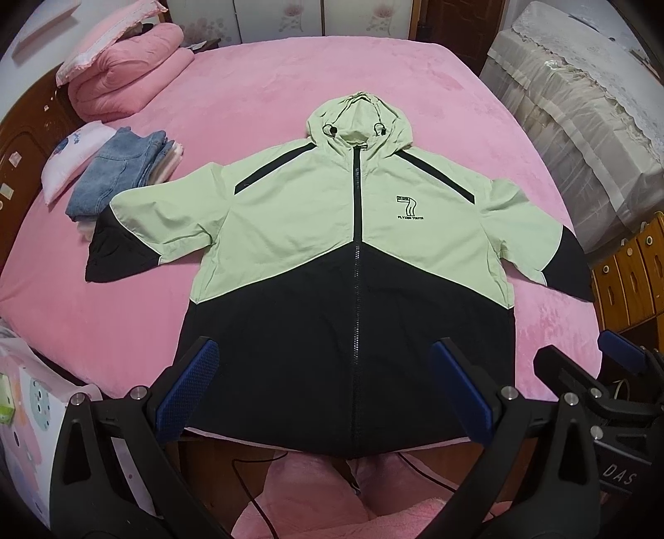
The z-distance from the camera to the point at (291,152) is 61.8 centimeters.
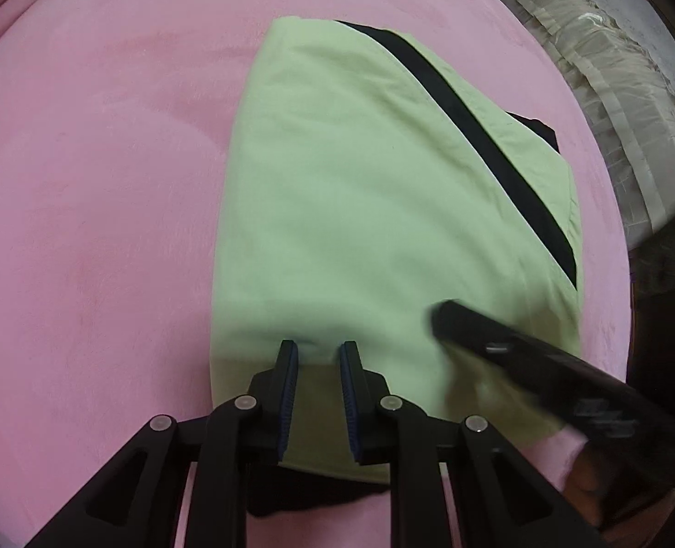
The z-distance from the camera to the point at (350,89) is 14.7 centimeters.
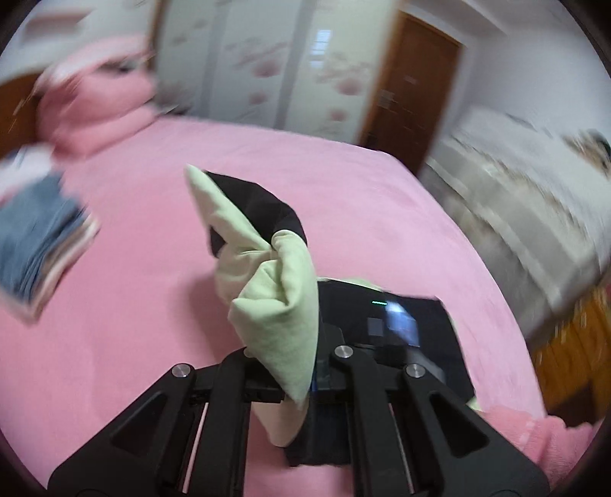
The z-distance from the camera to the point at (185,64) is 160.0 centimeters.
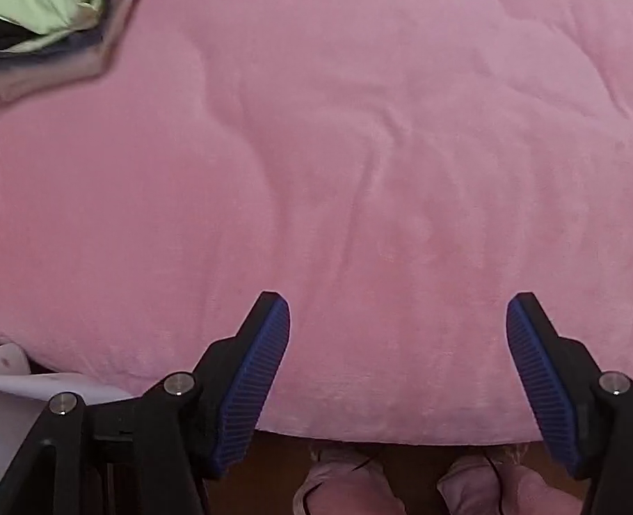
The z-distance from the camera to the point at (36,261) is 49.3 centimeters.
